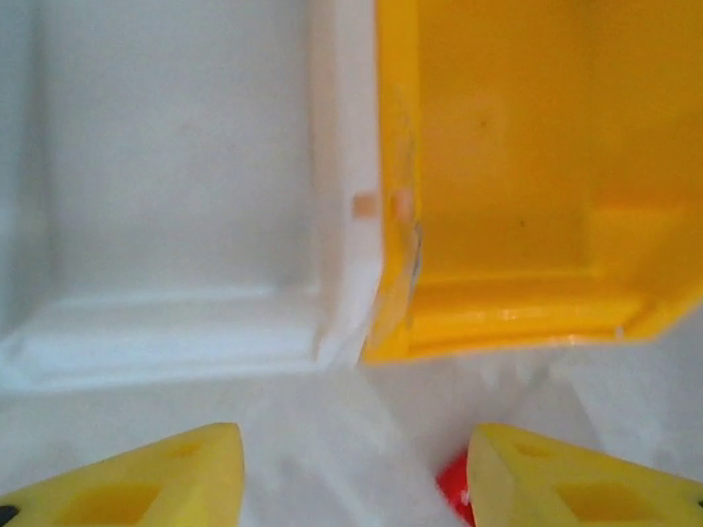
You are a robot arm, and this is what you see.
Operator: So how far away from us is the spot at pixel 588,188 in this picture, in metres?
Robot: approximately 0.227 m
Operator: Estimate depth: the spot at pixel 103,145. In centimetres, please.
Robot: approximately 19.6 cm
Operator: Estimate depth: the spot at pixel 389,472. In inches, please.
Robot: approximately 8.9 in
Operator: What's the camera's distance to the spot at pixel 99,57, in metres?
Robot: approximately 0.193 m
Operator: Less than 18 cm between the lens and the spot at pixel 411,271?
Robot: yep
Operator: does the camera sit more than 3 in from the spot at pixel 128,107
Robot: yep
